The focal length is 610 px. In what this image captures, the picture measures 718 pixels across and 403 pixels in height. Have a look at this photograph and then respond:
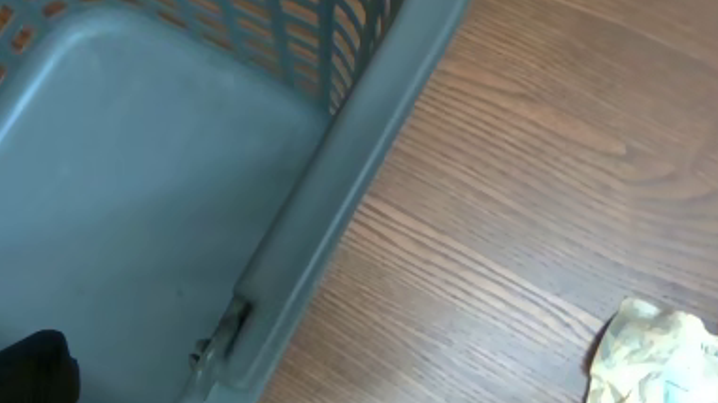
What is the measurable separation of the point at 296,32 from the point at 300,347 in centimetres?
20.6

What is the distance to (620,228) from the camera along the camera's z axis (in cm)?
42.3

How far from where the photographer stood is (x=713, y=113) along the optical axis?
0.44 m

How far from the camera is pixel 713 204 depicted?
0.42 m

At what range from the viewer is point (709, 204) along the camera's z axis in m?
0.42

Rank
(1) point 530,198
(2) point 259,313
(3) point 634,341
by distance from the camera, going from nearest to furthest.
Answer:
(2) point 259,313 < (3) point 634,341 < (1) point 530,198

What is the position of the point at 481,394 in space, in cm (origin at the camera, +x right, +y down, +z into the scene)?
(8.1, 12.6, 40.8)

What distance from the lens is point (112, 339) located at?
1.343ft

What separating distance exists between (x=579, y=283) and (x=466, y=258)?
0.259 ft

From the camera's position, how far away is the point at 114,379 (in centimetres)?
40.5

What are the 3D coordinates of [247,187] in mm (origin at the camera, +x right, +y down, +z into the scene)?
(-76, -10, 424)

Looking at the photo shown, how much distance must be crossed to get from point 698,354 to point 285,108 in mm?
313

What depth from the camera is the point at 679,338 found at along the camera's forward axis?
382mm

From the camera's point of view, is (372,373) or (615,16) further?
(615,16)

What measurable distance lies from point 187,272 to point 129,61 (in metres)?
0.16

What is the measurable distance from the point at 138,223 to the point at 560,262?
0.29 metres

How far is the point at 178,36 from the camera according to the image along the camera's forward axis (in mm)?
438

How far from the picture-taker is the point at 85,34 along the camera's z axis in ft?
1.45

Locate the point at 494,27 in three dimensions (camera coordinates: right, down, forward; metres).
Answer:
(0.103, -0.132, 0.452)

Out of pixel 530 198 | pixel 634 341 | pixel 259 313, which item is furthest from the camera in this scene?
pixel 530 198

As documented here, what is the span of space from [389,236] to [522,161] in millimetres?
110

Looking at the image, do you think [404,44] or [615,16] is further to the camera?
[615,16]

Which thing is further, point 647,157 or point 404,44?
point 647,157
